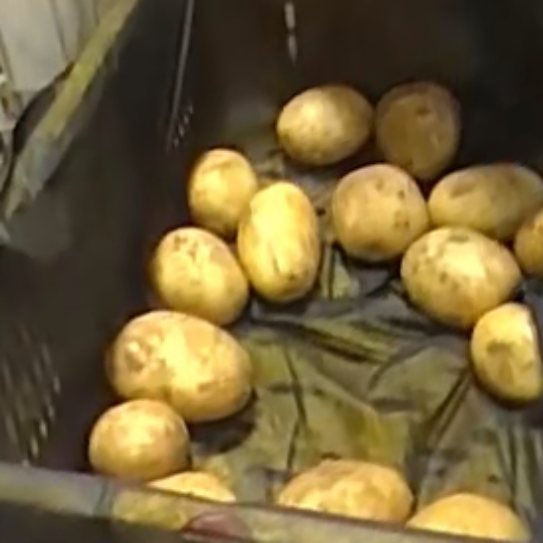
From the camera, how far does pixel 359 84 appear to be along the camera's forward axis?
101.1 cm

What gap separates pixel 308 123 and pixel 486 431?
13.29 inches

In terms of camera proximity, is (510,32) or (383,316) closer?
(383,316)

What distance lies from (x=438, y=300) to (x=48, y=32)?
0.346 meters

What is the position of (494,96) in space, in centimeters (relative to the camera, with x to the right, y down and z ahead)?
(19.4, -15.2, 98.5)

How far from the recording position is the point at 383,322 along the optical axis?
33.46 inches

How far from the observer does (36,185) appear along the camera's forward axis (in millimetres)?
687

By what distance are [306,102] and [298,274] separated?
0.647 feet

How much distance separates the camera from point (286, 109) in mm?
989

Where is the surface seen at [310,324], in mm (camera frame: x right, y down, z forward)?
(30, 41, 863)

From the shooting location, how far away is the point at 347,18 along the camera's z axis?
97.4 centimetres

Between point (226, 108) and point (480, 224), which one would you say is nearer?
point (480, 224)

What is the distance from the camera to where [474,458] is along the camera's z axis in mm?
767

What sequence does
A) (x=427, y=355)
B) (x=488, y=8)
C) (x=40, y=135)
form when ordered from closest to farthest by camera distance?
(x=40, y=135)
(x=427, y=355)
(x=488, y=8)

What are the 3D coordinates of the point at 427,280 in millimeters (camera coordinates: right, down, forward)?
(118, 7, 849)

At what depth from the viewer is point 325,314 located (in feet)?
2.838

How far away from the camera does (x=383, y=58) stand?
98.8cm

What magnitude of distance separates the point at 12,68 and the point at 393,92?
33.1cm

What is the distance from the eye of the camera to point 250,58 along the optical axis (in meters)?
1.006

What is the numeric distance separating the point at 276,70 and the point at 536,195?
27.3 centimetres

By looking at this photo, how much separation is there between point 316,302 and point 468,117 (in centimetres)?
25.4

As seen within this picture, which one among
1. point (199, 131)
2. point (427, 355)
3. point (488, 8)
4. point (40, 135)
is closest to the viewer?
point (40, 135)

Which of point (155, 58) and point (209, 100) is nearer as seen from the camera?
point (155, 58)
